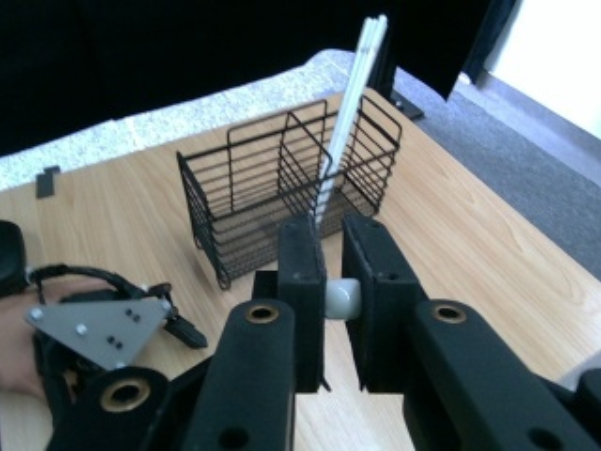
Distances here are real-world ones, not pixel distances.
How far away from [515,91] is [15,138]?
1.88m

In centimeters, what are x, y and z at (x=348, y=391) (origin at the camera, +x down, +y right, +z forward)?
(15.1, 4.3, 37.2)

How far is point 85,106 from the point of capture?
1255 millimetres

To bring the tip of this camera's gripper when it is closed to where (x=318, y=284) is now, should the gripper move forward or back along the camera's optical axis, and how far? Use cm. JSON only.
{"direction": "back", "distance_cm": 3.4}

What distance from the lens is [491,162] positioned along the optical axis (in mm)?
1557

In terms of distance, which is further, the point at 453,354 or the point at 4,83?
the point at 4,83

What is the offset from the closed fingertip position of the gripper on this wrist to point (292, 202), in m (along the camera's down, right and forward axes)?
(-0.036, -0.017, 0.399)

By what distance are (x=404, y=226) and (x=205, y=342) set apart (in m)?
0.27

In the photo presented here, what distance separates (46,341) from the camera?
0.905 ft

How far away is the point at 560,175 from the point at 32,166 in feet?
6.33

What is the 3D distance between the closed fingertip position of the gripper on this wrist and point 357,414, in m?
0.30

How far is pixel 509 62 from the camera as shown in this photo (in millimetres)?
1726

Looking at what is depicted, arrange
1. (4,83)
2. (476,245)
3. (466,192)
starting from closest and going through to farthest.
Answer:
(476,245)
(466,192)
(4,83)

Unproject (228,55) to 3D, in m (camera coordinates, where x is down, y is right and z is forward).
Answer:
(-0.603, -0.257, 1.438)

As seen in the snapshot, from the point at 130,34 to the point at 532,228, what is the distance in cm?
118.0

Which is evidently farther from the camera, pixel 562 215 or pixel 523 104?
pixel 523 104

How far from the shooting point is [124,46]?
3.923 ft

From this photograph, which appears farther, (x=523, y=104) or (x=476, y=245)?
(x=523, y=104)

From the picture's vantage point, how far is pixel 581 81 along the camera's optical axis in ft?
5.01

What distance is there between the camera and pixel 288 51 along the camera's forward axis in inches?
62.59

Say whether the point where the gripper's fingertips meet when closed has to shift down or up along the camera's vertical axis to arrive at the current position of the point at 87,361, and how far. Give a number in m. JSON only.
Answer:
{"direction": "down", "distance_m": 0.094}

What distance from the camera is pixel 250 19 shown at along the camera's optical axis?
1.39 metres

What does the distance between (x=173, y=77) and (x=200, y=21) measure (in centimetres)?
20.4

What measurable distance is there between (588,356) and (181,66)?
1348 millimetres

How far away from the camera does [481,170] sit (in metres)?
1.53

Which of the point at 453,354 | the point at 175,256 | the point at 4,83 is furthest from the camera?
the point at 4,83

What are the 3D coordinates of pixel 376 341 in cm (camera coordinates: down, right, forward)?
(2.3, 1.5, 8.1)
